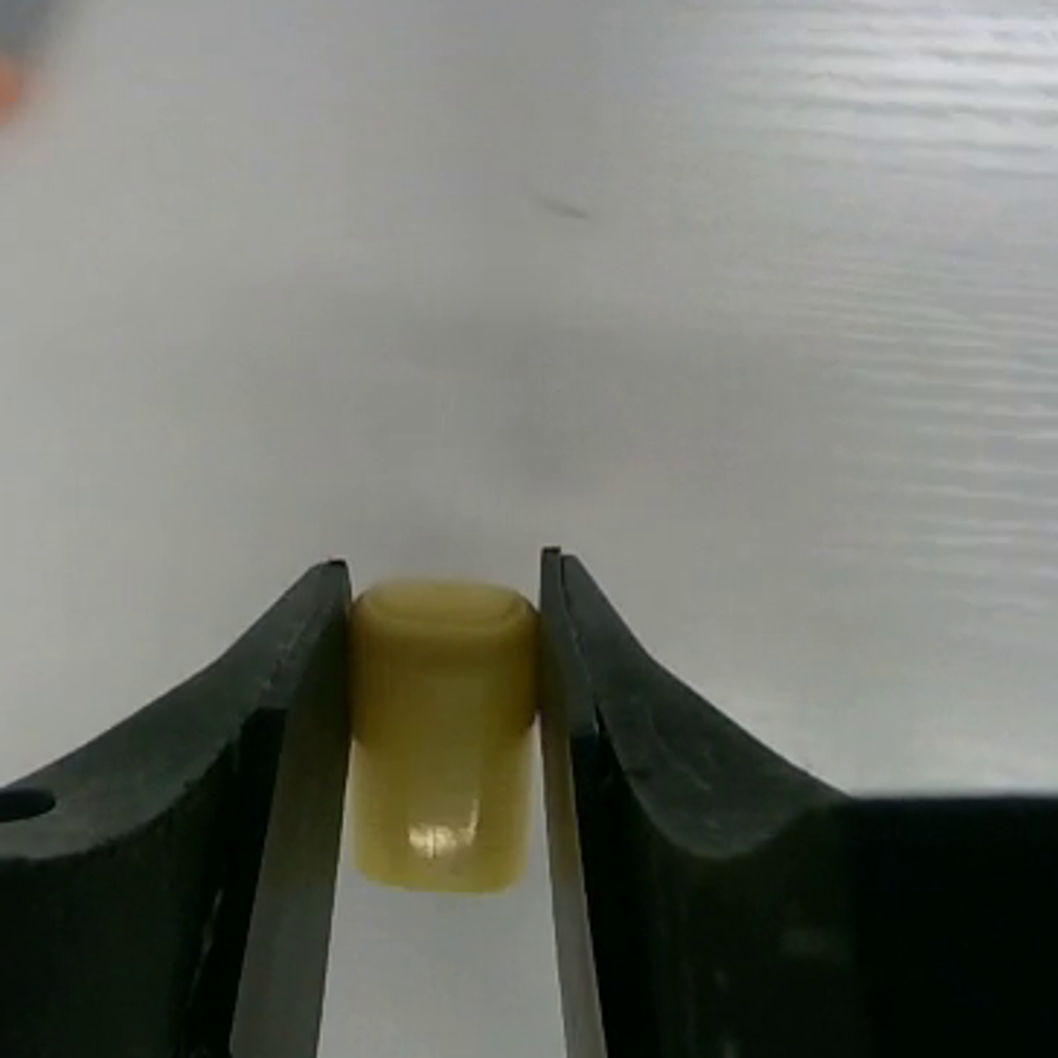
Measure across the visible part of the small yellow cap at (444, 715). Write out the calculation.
Physical span ≈ 4.0 cm
Endpoints: (444, 582), (444, 890)
Span in the image = 890 − 582 = 308 px
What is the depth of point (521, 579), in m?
0.223
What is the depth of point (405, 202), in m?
0.215
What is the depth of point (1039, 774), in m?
0.206
